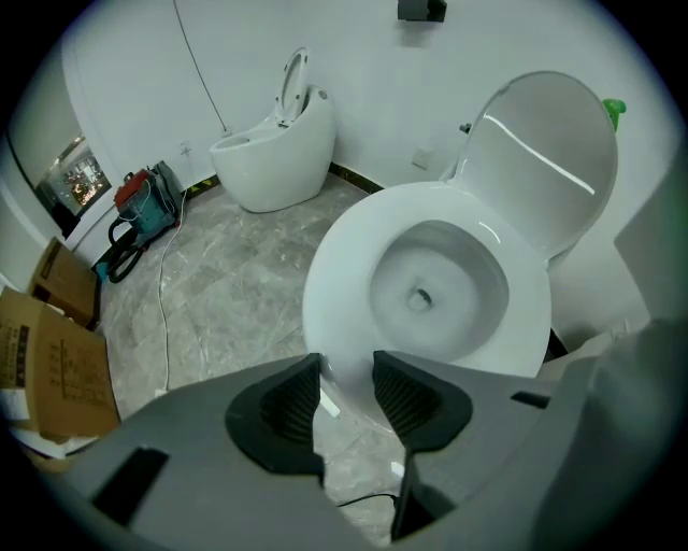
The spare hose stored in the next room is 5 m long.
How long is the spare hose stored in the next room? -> 5 m
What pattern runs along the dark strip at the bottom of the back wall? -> It has black and yellow markings.
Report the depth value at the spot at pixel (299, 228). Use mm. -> 806 mm
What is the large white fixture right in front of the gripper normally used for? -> It is a toilet, used for disposing of human waste by flushing it away.
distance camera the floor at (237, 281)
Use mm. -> 623 mm
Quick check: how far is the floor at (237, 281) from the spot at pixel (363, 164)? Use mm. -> 987 mm
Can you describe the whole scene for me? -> A gripper with two black fingers is held in front of a white toilet with its lid up, in a white-walled room. Another white toilet stands against the wall further back. Cardboard boxes and a machine with a black hose are on the left.
